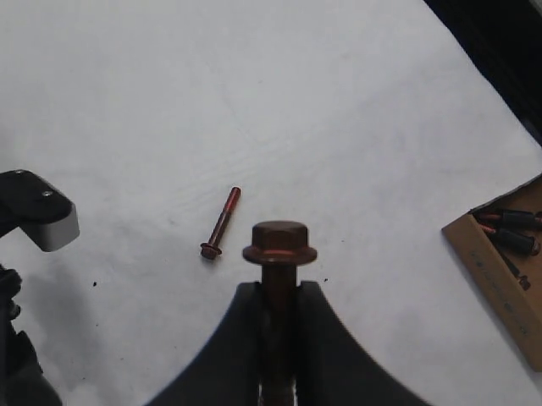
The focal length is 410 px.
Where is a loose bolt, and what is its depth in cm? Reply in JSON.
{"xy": [222, 222], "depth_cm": 39.0}
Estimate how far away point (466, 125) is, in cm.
47.1
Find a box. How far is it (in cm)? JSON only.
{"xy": [495, 263], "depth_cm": 37.2}
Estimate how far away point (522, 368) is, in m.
0.382
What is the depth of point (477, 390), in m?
0.370
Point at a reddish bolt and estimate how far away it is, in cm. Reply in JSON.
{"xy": [279, 245], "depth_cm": 9.9}
